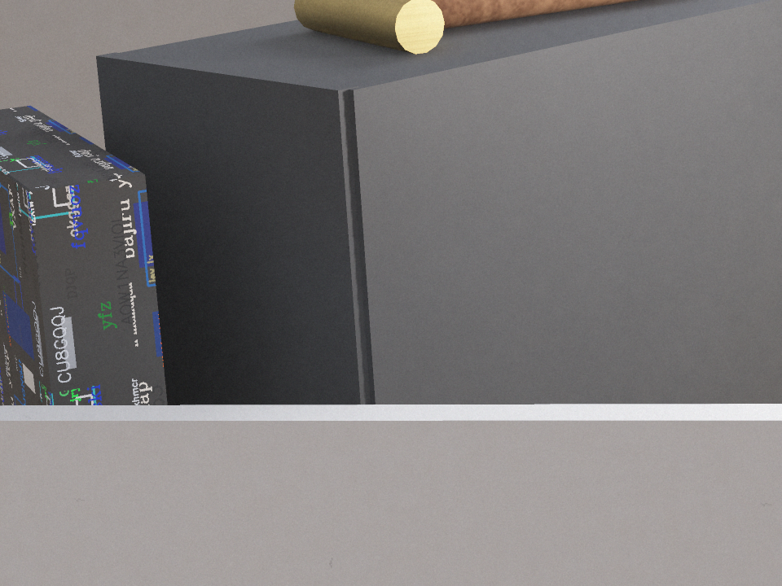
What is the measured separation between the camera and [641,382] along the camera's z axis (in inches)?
43.31

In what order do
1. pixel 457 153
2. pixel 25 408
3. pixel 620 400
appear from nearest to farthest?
pixel 25 408
pixel 457 153
pixel 620 400

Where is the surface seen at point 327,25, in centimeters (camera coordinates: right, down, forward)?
(-3.2, -13.5, 108.2)

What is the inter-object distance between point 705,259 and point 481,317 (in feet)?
0.525

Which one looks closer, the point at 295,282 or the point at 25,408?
the point at 25,408

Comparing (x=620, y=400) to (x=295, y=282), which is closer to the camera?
(x=295, y=282)

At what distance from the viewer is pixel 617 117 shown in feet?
3.466

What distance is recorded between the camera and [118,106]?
3.529 ft

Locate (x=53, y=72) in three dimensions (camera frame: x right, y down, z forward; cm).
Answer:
(-69.3, -45.4, 441.6)

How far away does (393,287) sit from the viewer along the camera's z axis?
976 millimetres

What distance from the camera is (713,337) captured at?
113.2cm

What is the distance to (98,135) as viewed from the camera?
14.763 ft

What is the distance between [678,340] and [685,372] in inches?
0.76

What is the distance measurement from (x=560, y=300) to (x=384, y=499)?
208 millimetres

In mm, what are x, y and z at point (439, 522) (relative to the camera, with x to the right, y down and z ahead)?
(20, 94, 877)

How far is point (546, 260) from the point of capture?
3.410 ft

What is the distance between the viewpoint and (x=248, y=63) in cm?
103.2

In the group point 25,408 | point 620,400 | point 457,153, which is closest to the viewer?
point 25,408

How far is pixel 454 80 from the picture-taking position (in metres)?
0.980

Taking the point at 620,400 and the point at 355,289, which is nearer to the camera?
the point at 355,289

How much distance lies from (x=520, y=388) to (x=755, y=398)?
182 millimetres

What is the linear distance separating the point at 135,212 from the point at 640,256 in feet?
0.898

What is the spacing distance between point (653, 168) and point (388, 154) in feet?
0.585
